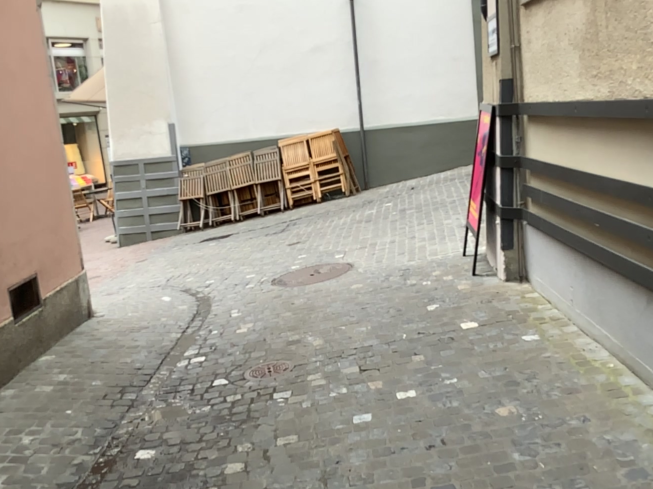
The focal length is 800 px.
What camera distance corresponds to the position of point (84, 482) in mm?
3568

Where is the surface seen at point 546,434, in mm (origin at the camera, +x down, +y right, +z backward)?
(784, 909, -3293)

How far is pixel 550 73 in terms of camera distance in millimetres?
4580

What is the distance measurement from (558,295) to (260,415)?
200 cm

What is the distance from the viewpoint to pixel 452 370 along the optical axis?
13.8 ft

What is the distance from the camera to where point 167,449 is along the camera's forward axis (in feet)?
12.6

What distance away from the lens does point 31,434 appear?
163 inches

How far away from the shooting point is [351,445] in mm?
3548

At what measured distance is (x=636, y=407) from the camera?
3.39 metres

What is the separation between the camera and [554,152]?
4.67 metres

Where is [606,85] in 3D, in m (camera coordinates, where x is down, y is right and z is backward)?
(-0.76, 1.33, -3.78)

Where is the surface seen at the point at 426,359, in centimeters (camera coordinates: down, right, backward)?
(64, 56, -444)

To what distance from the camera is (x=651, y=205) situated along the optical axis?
3.37 m
